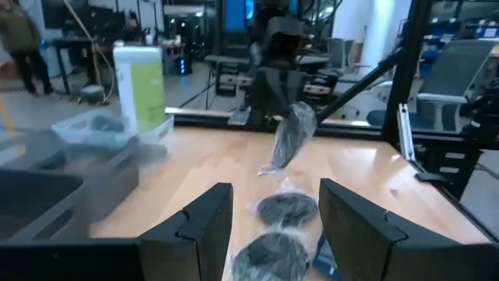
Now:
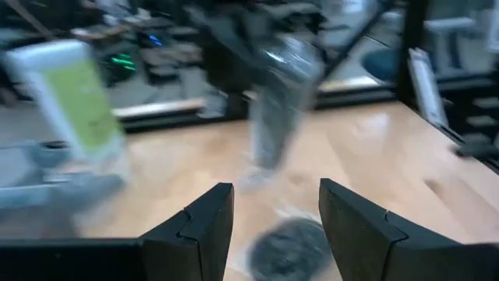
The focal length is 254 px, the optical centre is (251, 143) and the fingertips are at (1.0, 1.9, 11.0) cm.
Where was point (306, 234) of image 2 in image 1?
[300, 201]
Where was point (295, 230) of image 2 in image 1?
[292, 197]
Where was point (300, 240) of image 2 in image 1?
[295, 204]
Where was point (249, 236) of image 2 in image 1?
[258, 199]
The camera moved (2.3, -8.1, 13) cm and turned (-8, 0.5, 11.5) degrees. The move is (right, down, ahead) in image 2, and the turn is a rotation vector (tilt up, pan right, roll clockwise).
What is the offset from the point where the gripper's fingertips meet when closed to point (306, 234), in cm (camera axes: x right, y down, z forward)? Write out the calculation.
Match in image 1: (300, 201)
Lens distortion: small
Corrected for the turn = (300, 201) rotated by (8, -0.5, -11.5) degrees = (304, 154)
Parallax in y = 154 - 234 = -80 px
Pixels from centre = 154 - 143 = 11 px
Depth = (focal length × move down - pixels from centre × move ahead) / parallax = (254 × (-8.1) - 11 × 13) / (-80) = (-2057.4 - 143) / (-80) = -2200.4 / (-80) = 27.5 cm
Right of the camera = (x - centre x) × depth / focal length = (306 - 251) × 27.5 / 254 = 6.0 cm
Down from the camera = (y - centre y) × depth / focal length = (234 - 143) × 27.5 / 254 = 9.9 cm
From the fingertips = (right, down, depth) - fingertips = (6.0, 9.9, 27.5) - (1.0, 1.9, 11.0) = (5.0, 8.0, 16.5) cm
Between the fingers? no
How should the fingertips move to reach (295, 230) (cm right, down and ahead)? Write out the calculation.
Match in image 1: (292, 197)
Lens distortion: small
Corrected for the turn = (292, 197) rotated by (8, -0.5, -11.5) degrees = (295, 152)
Parallax in y = 152 - 230 = -78 px
Pixels from centre = 152 - 143 = 9 px
Depth = (focal length × move down - pixels from centre × move ahead) / parallax = (254 × (-8.1) - 9 × 13) / (-78) = (-2057.4 - 117) / (-78) = -2174.4 / (-78) = 27.9 cm
Right of the camera = (x - centre x) × depth / focal length = (295 - 251) × 27.9 / 254 = 4.8 cm
Down from the camera = (y - centre y) × depth / focal length = (230 - 143) × 27.9 / 254 = 9.6 cm
From the fingertips = (right, down, depth) - fingertips = (4.8, 9.6, 27.9) - (1.0, 1.9, 11.0) = (3.8, 7.7, 16.9) cm
Between the fingers? no
